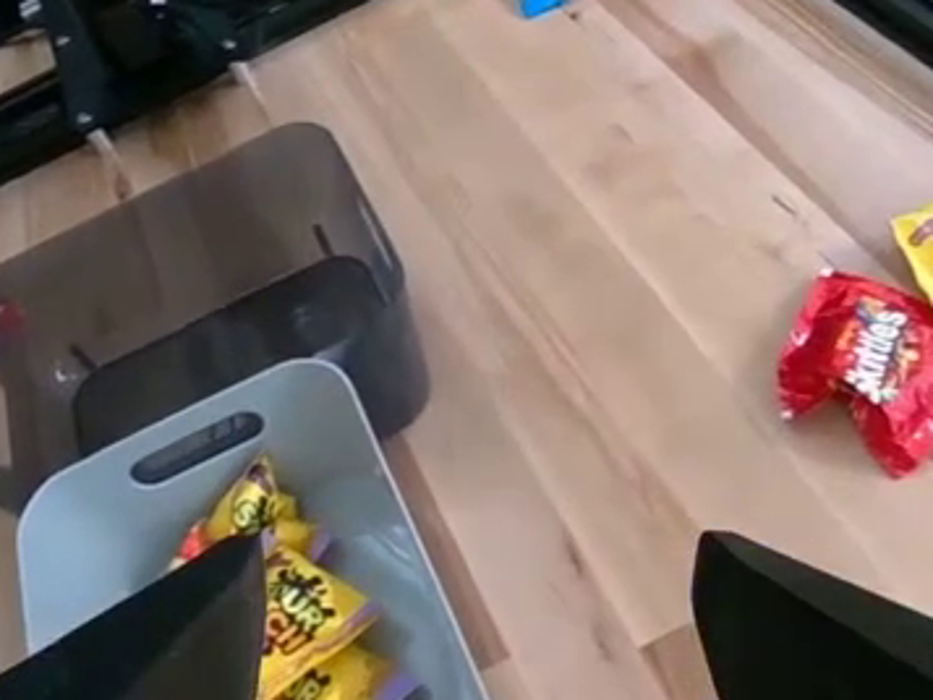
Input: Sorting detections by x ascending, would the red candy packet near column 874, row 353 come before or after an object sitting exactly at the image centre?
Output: after
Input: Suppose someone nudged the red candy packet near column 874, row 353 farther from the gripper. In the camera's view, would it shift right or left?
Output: right
